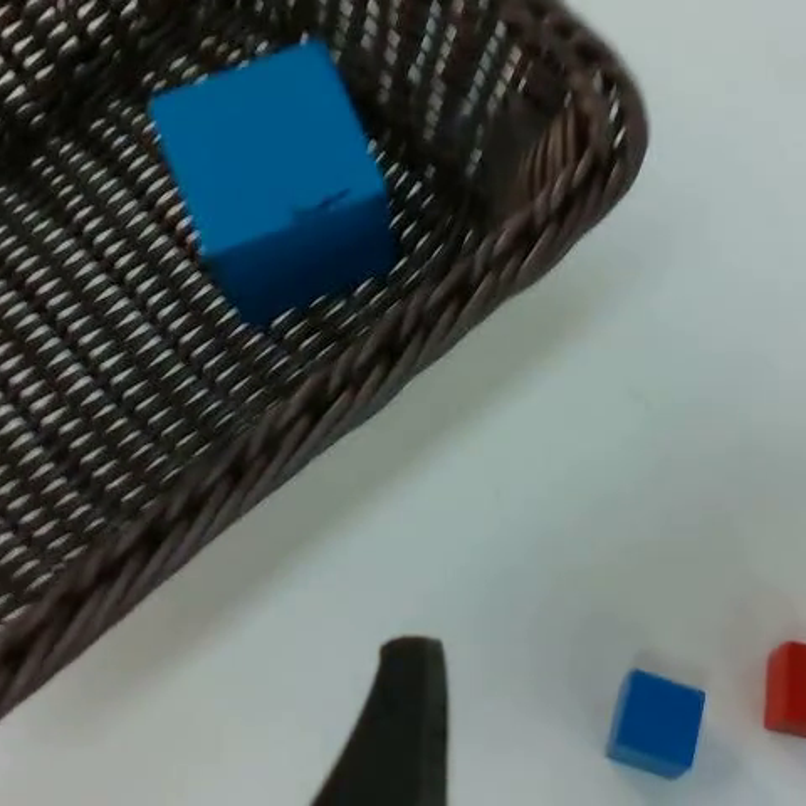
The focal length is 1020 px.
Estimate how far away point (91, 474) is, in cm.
45.3
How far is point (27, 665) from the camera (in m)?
0.250
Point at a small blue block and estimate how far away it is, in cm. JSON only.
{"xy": [657, 712], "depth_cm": 38.1}
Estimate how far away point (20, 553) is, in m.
0.441
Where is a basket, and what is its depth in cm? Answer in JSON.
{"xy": [64, 412], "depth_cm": 46.7}
